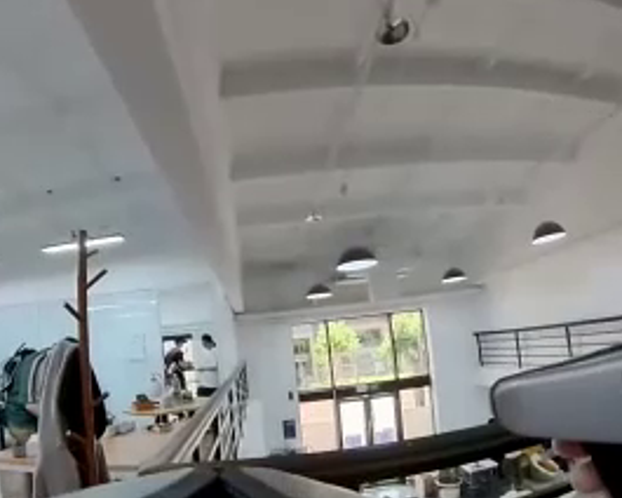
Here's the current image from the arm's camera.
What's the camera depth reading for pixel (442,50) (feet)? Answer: 10.6 feet
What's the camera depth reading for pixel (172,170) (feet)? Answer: 4.9 feet
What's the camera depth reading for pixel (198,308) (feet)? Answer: 16.3 feet
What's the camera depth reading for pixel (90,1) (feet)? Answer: 2.1 feet
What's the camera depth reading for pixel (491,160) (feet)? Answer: 16.3 feet
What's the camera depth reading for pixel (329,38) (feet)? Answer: 9.3 feet
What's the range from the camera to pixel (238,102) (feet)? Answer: 10.7 feet
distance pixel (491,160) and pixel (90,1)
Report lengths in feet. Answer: 17.4 feet
